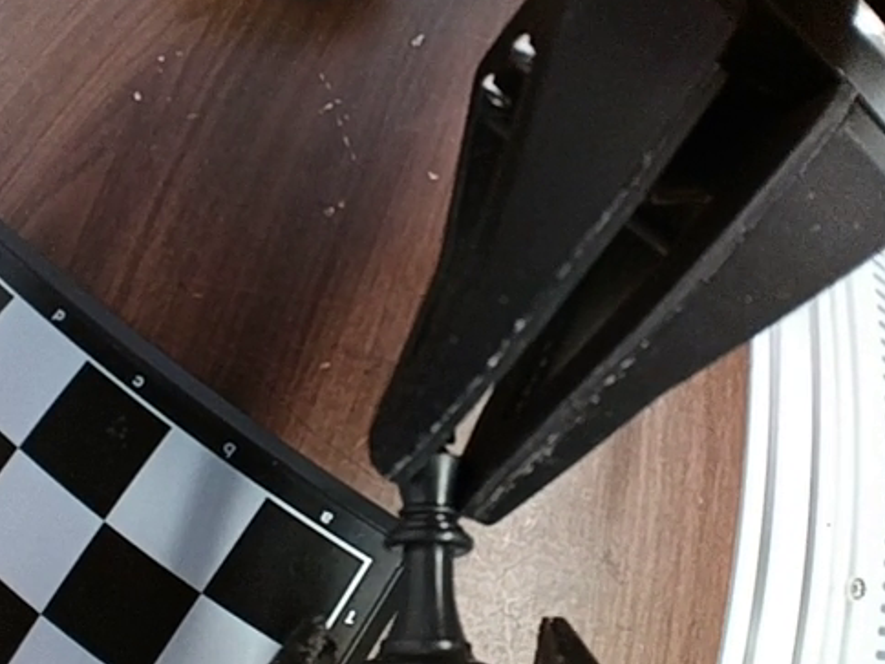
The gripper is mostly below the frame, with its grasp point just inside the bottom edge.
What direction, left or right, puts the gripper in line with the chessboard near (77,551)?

left

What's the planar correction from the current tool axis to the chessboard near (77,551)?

left: 3.6 in; down: 0.8 in

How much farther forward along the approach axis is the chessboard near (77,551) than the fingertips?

1.4 in

